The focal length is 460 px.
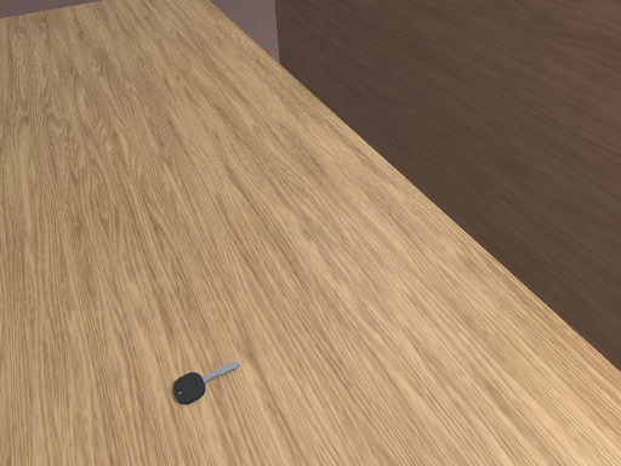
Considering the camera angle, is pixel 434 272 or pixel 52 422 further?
pixel 434 272

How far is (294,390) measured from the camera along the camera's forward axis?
0.36m

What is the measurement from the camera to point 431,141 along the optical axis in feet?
2.77

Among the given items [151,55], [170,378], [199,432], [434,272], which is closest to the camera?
[199,432]

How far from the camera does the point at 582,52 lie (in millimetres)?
531

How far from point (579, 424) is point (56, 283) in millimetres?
462

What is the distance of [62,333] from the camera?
404mm

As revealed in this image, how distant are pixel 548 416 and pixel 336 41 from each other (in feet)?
2.98

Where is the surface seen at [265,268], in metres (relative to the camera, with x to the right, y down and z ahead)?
(-0.044, 0.035, 0.450)

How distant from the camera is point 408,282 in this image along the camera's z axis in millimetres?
432

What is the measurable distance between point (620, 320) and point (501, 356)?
34.6cm

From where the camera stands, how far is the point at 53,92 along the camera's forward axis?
29.23 inches

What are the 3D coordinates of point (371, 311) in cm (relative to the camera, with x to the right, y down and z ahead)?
(5.4, 6.9, 40.9)

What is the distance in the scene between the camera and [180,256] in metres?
0.47

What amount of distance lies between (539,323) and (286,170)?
322 millimetres

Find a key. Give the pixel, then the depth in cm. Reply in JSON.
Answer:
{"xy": [197, 384], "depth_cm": 36.1}

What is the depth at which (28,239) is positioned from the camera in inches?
19.41

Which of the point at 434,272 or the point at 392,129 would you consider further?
the point at 392,129
